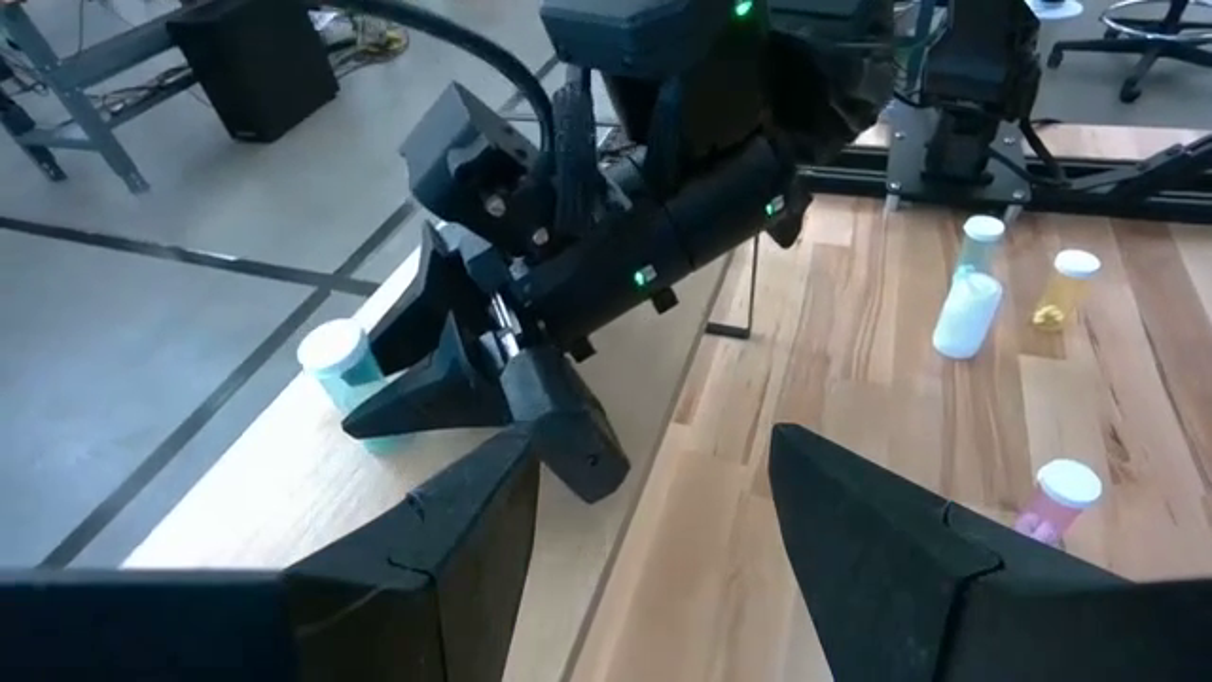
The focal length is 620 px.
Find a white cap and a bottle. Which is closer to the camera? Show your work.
White cap: at (1067, 480), depth ≈ 32.3 cm
Bottle: at (1074, 266), depth ≈ 44.0 cm
Depths: 32.3 < 44.0
Closer to the camera: white cap
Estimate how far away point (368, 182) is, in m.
2.597
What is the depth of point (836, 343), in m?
0.495
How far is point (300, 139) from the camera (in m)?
2.988
